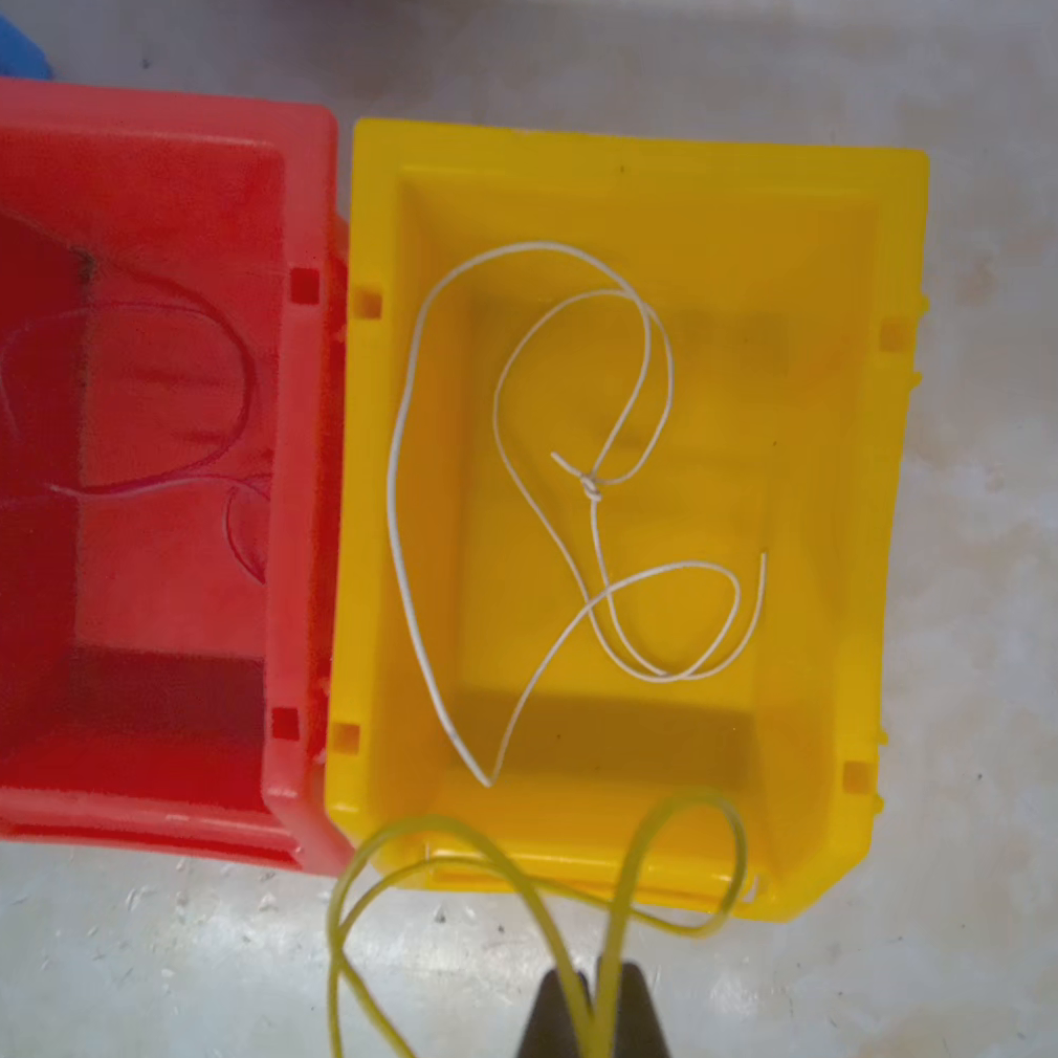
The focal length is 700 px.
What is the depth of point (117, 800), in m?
0.196
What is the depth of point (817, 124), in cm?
21.9
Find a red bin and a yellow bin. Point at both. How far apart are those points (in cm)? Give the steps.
Red bin: at (64, 264), depth ≈ 20.8 cm
Yellow bin: at (763, 242), depth ≈ 16.8 cm
Offset in the image plane ≈ 19.7 cm
Depth offset = 20.8 − 16.8 = 4.0 cm
Straight-line distance = √(offset in the image plane² + depth offset²) = √(19.7² + 4.0²) = 20.1 cm
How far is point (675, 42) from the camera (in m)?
0.217
